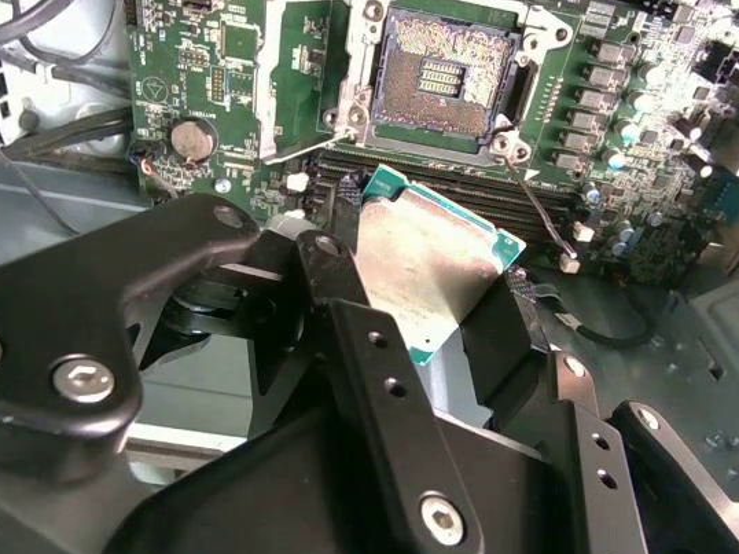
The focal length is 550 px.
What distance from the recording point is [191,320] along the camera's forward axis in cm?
10.6

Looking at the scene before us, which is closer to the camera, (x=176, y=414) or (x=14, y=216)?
(x=176, y=414)

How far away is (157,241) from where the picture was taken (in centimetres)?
9.3

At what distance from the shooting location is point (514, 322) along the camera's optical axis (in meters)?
0.131

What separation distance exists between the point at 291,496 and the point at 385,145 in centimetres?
22.2

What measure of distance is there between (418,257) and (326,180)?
0.145 m

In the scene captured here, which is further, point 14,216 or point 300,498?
point 14,216

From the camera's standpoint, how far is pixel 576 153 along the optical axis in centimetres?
26.2

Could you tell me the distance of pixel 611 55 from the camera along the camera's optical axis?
0.778 ft

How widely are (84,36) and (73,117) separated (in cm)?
4.4

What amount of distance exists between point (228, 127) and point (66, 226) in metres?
0.091

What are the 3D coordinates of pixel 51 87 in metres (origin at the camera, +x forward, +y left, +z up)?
(0.277, 0.160, 0.095)

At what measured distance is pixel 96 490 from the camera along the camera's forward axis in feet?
0.204

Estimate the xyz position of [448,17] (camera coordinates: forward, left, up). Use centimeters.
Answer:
(23.2, -3.4, 11.1)

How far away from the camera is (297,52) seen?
24.7 cm

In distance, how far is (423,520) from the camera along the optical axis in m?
0.061

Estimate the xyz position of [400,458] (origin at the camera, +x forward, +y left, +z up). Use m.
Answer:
(0.068, -0.004, -0.023)

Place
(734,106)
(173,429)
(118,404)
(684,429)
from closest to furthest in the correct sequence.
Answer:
(118,404)
(173,429)
(684,429)
(734,106)

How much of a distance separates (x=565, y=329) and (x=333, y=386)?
0.213m

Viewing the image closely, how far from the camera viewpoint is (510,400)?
0.398ft

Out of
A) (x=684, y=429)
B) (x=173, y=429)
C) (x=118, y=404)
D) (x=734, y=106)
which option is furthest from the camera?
(x=734, y=106)

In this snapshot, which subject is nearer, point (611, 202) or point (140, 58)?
point (140, 58)

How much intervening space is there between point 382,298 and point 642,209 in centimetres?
19.8
